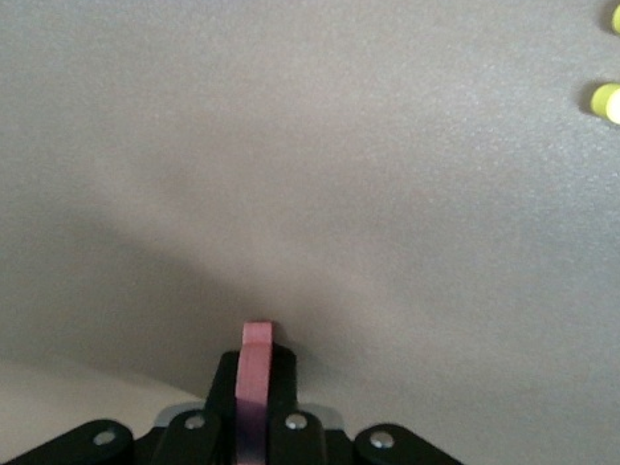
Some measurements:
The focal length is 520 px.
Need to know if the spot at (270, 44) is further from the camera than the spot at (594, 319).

no

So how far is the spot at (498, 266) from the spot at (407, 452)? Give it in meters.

about 0.064 m

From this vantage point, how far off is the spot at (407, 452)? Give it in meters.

about 0.109 m

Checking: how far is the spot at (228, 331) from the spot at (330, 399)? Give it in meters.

about 0.039 m

